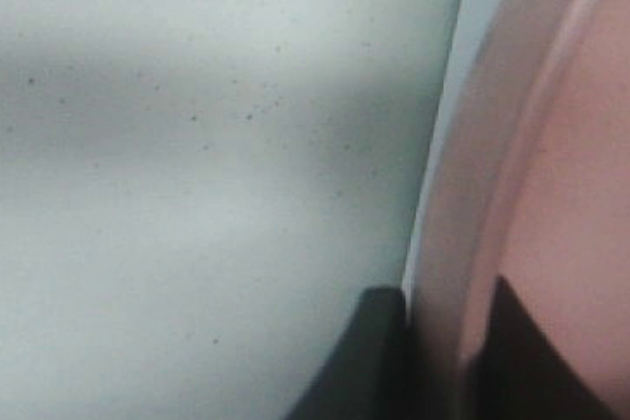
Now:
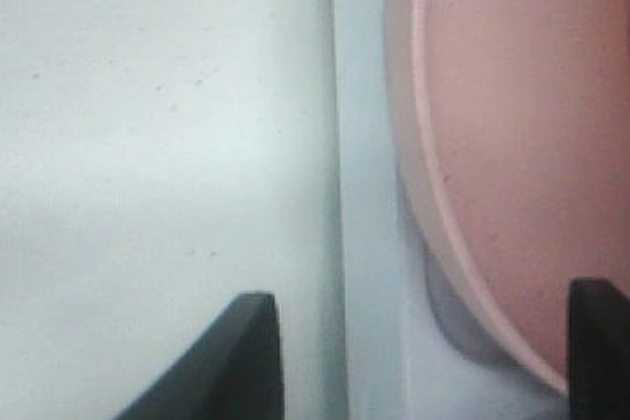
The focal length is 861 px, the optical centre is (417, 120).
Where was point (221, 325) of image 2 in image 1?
on the gripper
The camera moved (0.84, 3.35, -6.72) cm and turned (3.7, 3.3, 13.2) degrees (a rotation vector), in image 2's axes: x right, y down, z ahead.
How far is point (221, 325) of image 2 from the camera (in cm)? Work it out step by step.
Match in image 1: it moves with the camera, so can't triangulate
Estimated depth ≈ 10.1 cm
